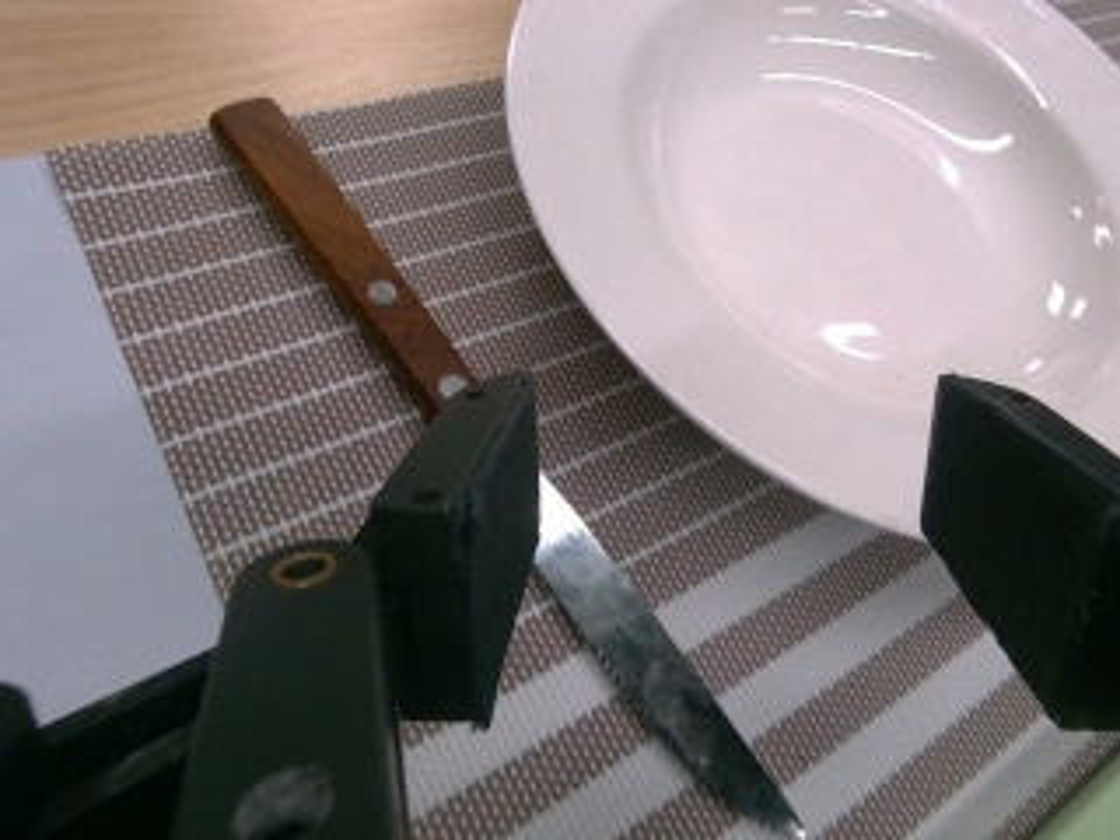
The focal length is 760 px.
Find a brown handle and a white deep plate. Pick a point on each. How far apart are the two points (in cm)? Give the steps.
Brown handle: at (253, 131), depth ≈ 17.5 cm
White deep plate: at (866, 194), depth ≈ 23.1 cm
Offset in the image plane ≈ 15.7 cm
Depth offset = 23.1 - 17.5 = 5.6 cm
Straight-line distance = √(offset in the image plane² + depth offset²) = √(15.7² + 5.6²) = 16.7 cm
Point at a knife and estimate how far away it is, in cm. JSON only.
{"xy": [659, 684], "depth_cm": 15.8}
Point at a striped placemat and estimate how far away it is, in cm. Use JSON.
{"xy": [813, 614], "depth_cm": 17.8}
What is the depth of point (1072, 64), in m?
0.247
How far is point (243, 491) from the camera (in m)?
0.154
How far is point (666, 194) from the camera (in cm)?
20.0
